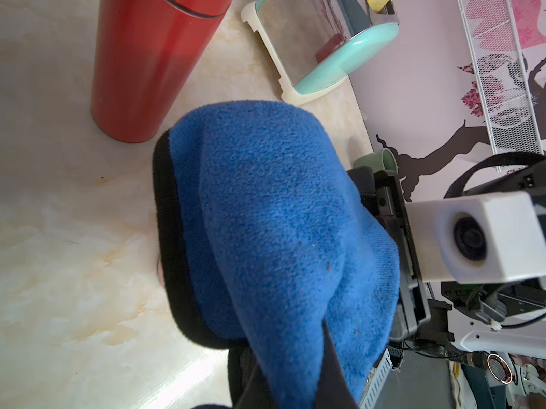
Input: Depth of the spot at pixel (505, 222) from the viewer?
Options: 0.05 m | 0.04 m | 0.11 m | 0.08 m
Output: 0.08 m
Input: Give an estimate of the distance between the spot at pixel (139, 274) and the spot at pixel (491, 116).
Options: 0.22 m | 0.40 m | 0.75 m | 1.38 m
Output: 0.75 m
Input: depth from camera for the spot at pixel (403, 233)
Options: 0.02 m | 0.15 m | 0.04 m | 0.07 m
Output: 0.15 m
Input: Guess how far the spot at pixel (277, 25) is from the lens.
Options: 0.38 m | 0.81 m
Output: 0.38 m
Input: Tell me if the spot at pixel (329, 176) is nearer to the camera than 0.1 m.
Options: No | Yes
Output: Yes
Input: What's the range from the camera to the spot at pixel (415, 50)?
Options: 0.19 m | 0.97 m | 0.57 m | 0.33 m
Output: 0.57 m
